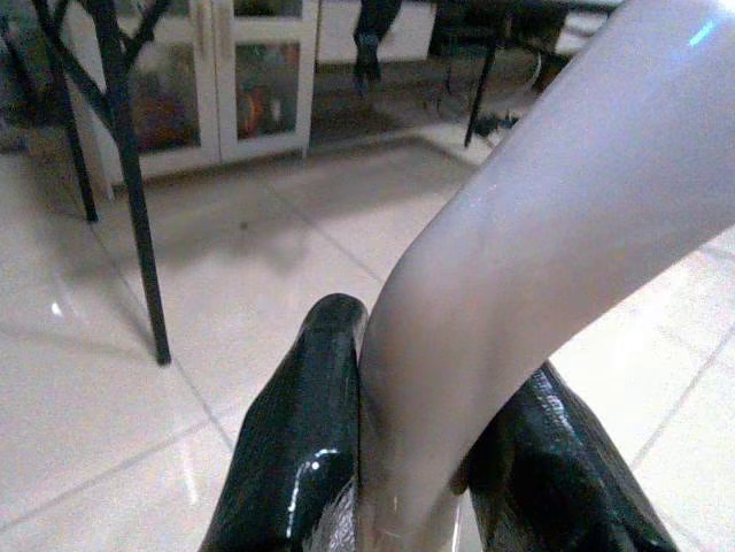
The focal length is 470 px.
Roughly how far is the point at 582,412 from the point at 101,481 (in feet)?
2.71

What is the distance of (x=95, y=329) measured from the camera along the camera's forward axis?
2.957ft

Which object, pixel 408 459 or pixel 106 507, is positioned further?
pixel 106 507

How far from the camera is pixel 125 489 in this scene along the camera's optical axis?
696mm

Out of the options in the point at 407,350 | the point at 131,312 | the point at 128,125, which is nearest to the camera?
the point at 407,350

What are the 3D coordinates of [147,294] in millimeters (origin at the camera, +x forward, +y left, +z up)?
(774, 365, -35)

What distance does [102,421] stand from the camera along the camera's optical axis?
770mm

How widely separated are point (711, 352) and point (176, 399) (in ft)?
3.83

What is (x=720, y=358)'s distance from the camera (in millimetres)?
1061

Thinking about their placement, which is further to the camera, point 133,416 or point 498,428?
point 133,416

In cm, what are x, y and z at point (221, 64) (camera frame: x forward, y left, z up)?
(121.8, 38.2, 55.2)

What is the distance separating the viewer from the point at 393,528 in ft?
0.24

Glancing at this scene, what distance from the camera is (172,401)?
812 mm

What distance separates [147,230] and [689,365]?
1.15 meters

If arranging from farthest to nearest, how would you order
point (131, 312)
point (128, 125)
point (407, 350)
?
point (131, 312)
point (128, 125)
point (407, 350)

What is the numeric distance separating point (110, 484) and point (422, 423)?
31.75 inches

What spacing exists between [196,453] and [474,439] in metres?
0.79

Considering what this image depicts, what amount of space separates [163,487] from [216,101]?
0.98 m

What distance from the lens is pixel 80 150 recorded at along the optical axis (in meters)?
1.05

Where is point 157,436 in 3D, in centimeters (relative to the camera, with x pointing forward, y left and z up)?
(76.2, 34.3, -26.8)

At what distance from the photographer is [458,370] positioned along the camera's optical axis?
0.186 feet

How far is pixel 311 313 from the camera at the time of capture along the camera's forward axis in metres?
0.09

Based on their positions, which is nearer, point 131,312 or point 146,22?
point 146,22
